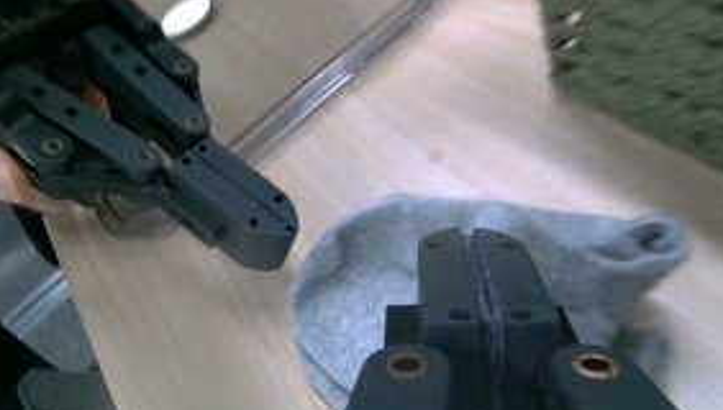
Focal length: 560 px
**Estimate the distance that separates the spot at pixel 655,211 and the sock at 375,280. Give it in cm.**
9

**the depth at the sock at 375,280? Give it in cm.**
17

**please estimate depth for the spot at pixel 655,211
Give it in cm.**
17

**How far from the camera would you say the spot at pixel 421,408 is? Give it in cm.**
6

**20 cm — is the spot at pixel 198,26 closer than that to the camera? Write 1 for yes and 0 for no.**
0

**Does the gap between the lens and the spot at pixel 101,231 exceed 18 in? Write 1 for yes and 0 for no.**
0

